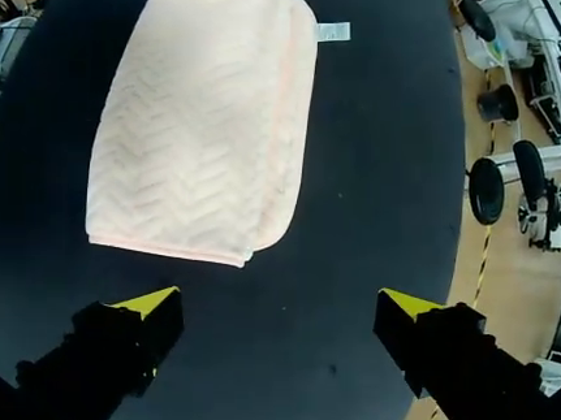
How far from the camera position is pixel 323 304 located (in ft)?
0.975

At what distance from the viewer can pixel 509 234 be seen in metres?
1.488

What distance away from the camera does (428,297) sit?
1.132ft

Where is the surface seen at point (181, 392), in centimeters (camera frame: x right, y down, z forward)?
(-11.3, 21.0, 25.0)

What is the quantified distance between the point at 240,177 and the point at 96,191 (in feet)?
0.419

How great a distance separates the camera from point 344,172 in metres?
0.304

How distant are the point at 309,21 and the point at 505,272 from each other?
7.010ft

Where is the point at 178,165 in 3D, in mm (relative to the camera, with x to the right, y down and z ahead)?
(-85, -36, 216)

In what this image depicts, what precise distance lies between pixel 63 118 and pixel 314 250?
0.316m

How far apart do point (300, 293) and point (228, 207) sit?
0.421 feet

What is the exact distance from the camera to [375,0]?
0.326m

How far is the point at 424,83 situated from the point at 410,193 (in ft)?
0.583

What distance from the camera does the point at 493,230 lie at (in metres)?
1.417

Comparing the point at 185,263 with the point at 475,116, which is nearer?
the point at 185,263

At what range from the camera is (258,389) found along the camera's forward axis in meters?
0.275

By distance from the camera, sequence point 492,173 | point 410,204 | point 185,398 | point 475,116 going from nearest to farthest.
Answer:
point 185,398 < point 410,204 < point 492,173 < point 475,116

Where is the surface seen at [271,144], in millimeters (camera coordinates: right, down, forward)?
(-9, -63, 263)

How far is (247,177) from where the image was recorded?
0.781ft

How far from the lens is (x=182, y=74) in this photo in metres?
0.218

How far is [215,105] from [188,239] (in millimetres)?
119

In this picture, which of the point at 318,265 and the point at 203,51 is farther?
the point at 318,265

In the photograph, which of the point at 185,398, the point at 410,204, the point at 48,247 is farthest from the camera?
the point at 410,204

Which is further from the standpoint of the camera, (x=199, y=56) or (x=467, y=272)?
(x=467, y=272)
